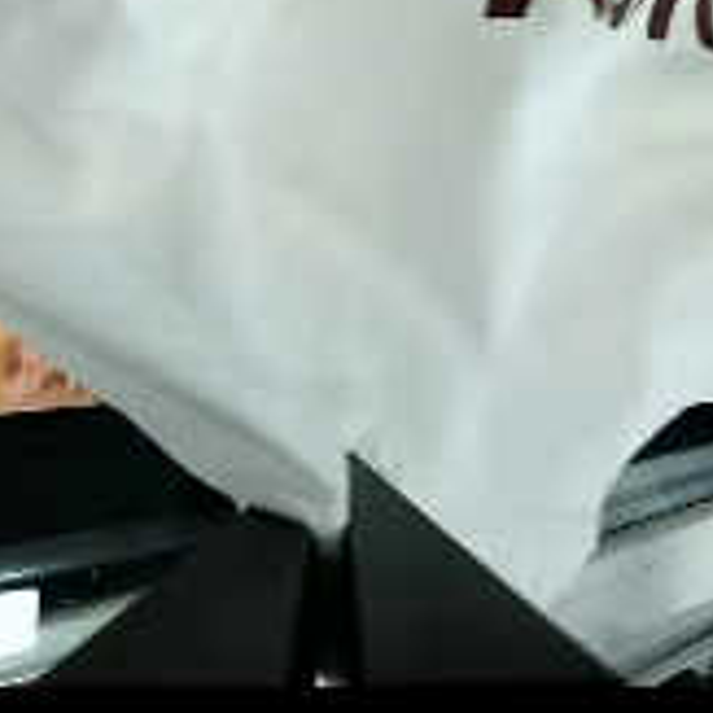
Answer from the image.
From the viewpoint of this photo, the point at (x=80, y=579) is 34.3 cm away.
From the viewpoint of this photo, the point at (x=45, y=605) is 33.6 cm away.
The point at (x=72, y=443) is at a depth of 32.9 cm.
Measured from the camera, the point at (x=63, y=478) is 32.9 cm away.
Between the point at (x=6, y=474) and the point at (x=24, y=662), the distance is 6.6 cm.
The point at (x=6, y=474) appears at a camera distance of 31.4 cm.
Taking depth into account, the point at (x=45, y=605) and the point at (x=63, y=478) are 4.3 cm apart.
